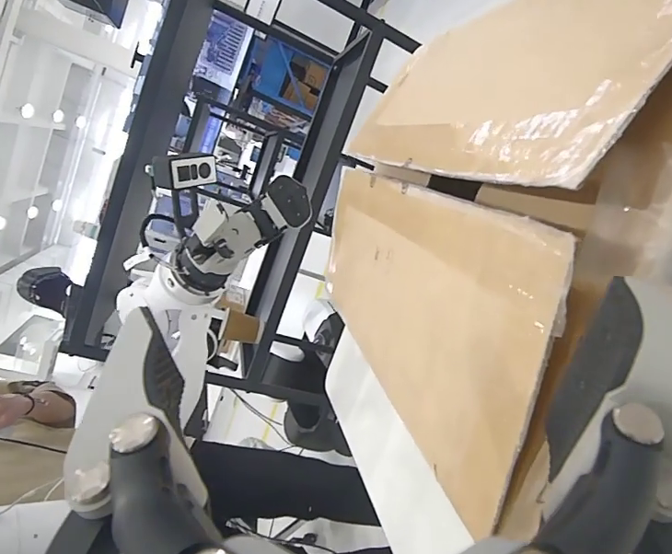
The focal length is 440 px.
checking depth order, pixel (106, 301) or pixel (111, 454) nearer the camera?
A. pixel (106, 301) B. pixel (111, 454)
B
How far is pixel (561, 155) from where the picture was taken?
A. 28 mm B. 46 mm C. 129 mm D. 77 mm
C
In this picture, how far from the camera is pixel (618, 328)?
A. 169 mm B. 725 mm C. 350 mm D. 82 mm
D
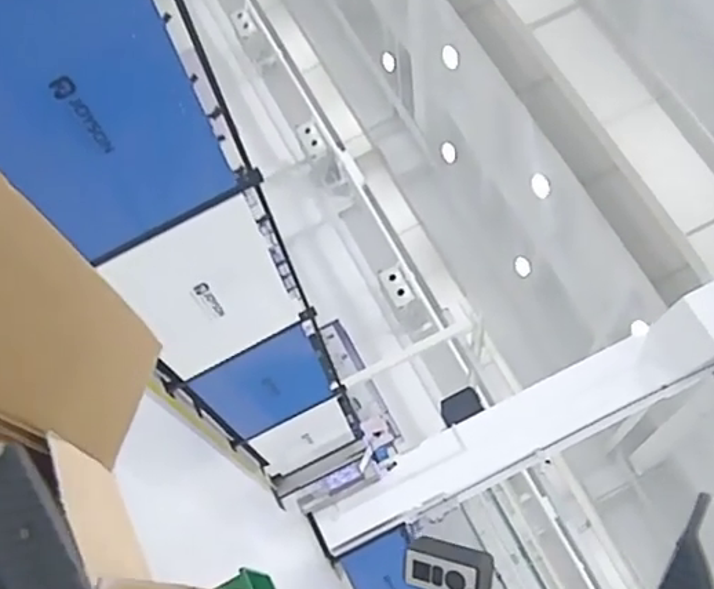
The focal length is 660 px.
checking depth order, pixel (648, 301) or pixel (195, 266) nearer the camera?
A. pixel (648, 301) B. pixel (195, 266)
B
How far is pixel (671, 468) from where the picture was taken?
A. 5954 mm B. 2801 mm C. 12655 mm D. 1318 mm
A
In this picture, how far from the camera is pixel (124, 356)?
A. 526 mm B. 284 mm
A
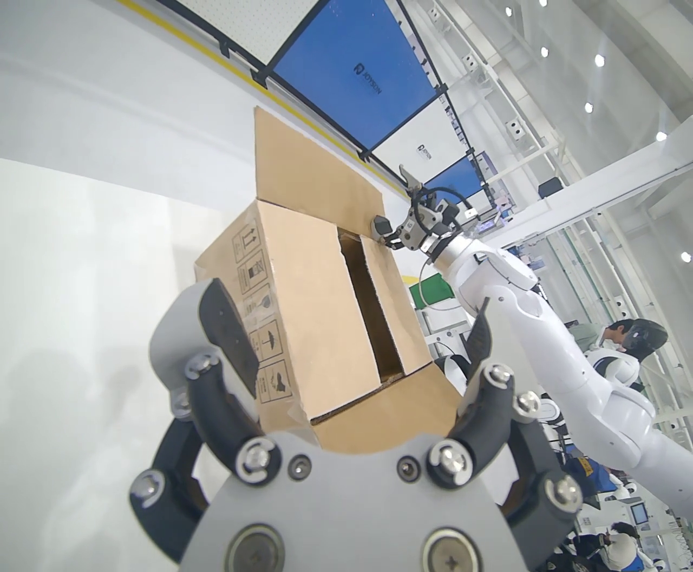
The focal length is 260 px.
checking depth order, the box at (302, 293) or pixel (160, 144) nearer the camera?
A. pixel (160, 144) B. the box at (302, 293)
B
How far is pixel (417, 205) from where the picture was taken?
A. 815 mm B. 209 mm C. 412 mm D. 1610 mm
C
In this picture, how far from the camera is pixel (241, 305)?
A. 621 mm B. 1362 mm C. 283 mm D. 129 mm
C
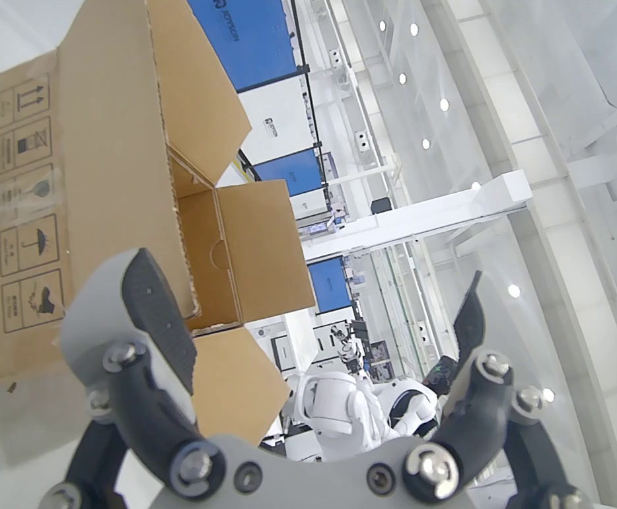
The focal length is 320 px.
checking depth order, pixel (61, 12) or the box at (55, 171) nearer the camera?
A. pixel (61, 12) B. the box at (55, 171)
B
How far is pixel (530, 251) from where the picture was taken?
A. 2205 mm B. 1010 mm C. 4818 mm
C
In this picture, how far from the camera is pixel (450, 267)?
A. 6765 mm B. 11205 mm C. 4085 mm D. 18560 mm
A
